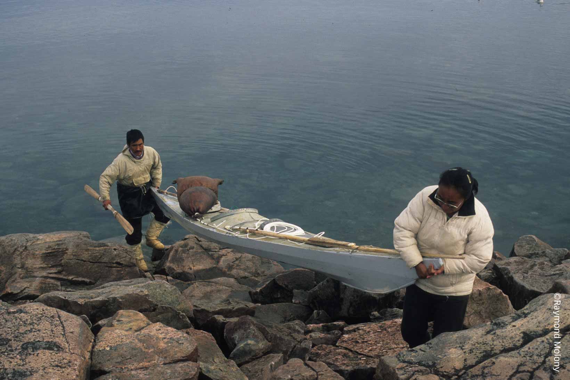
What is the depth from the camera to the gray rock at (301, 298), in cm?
789.1
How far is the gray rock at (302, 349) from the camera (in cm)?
579.3
